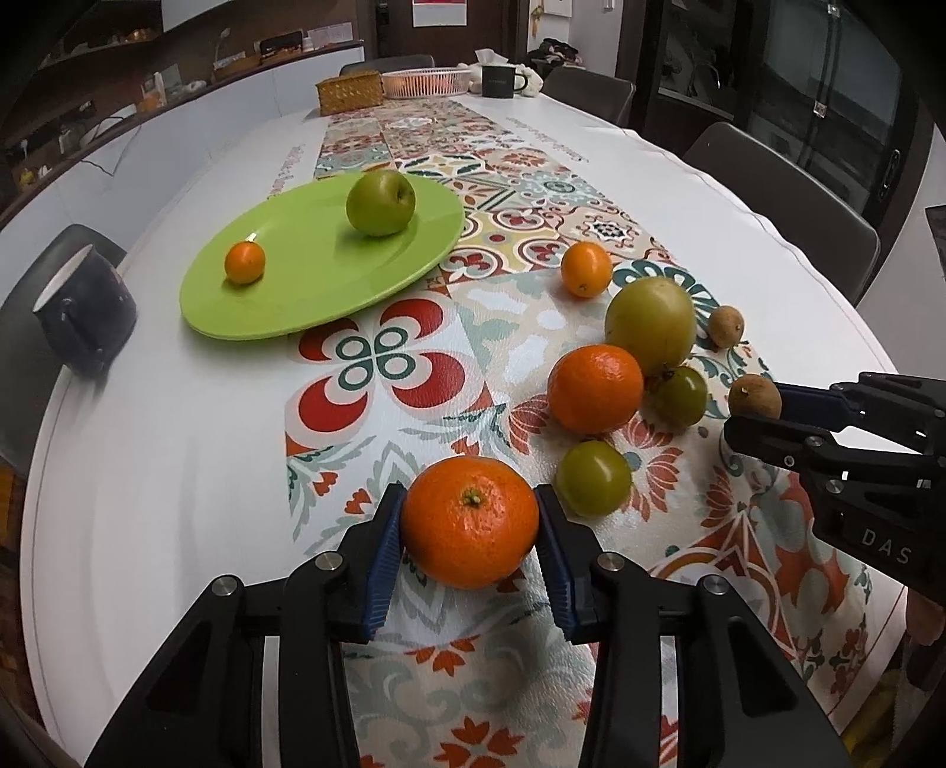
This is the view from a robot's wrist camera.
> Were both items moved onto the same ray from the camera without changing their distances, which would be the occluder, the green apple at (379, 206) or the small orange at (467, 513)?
the small orange
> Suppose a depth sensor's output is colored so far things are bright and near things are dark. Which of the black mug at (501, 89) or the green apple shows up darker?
the green apple
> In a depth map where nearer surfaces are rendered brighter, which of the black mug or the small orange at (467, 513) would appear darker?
the black mug
